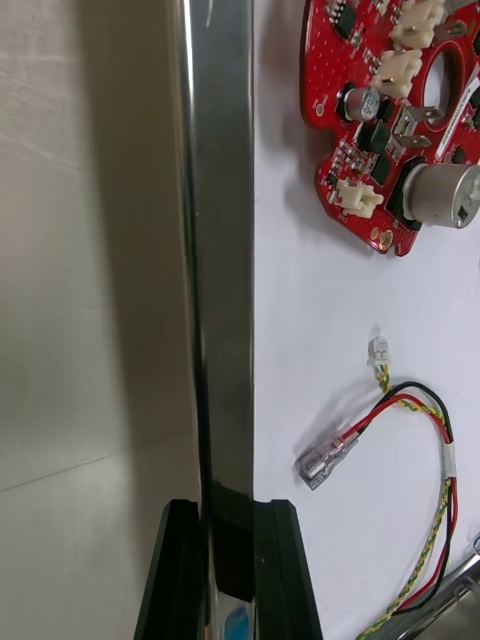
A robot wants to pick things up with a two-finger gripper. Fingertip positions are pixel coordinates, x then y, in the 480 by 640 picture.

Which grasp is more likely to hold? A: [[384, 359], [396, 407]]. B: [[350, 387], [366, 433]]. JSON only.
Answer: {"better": "B", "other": "slips"}

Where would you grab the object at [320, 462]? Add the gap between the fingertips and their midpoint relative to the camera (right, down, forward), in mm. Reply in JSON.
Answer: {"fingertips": [[336, 390], [360, 449]], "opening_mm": 35, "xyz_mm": [44, 38, 148]}

